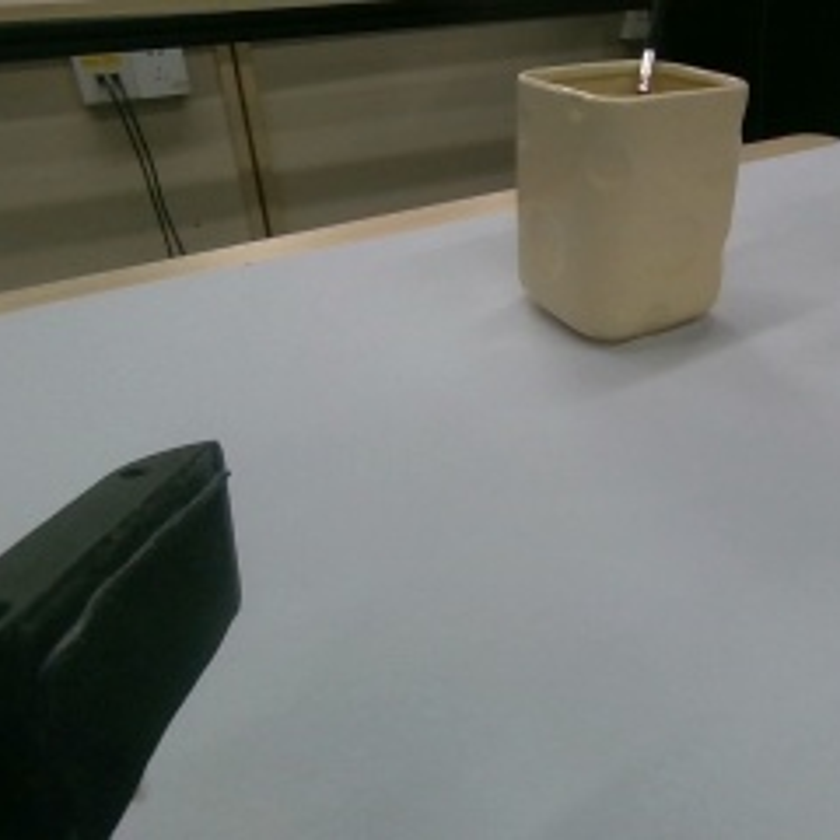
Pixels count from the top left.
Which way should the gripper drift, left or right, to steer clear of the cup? Left
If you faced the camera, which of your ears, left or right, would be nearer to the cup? Left
